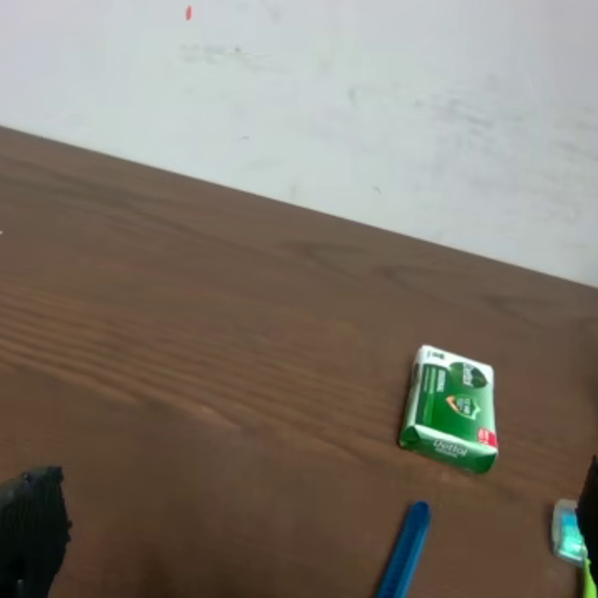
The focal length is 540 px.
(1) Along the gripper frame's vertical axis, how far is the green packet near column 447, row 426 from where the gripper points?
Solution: Down by 5.6 in.
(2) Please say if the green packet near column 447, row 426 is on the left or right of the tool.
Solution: Right.
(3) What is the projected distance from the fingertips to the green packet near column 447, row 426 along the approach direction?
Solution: 7.6 in.
